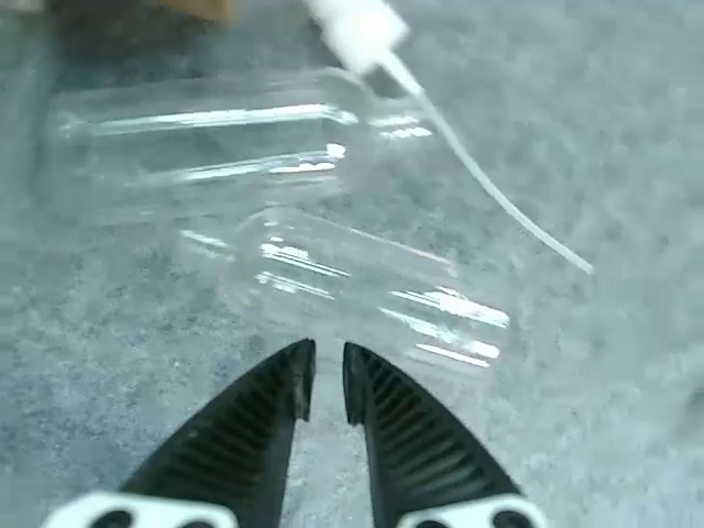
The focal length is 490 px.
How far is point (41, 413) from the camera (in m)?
0.20
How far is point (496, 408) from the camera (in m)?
0.21
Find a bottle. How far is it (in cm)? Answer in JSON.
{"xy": [177, 149], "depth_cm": 18.1}
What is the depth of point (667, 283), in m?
0.21
